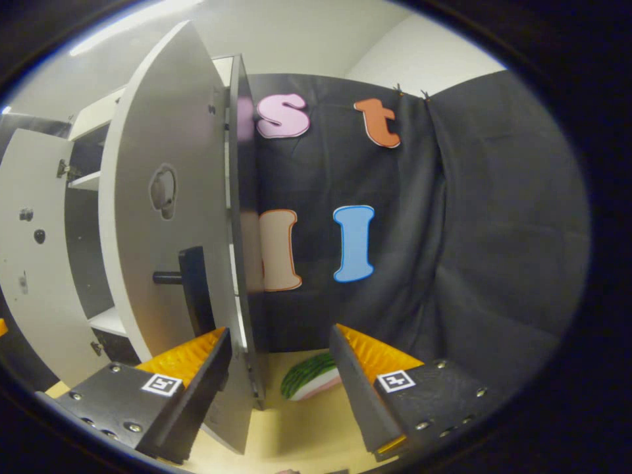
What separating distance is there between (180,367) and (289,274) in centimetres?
66.1

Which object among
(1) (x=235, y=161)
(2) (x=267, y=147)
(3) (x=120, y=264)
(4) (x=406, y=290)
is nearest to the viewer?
(3) (x=120, y=264)

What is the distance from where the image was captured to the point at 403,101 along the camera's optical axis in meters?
0.750

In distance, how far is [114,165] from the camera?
2.76 inches

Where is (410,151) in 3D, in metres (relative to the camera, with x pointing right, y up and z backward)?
(0.411, 0.397, -0.760)

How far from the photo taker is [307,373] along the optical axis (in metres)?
0.531

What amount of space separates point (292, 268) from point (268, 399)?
52.7cm

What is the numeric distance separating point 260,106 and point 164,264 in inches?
30.14

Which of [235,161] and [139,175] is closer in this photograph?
[139,175]

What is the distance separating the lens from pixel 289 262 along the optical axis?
72.0 cm

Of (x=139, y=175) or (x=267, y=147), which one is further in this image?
(x=267, y=147)

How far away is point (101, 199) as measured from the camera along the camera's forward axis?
0.069 m

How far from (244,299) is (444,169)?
0.936 metres

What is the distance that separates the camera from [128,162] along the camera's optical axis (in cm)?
8.2

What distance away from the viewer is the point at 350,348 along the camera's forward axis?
0.106m

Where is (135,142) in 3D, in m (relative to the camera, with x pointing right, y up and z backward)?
(-0.110, 0.072, -0.084)

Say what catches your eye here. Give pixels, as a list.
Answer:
- wooden table [289,434]

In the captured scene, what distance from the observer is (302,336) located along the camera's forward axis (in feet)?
2.515
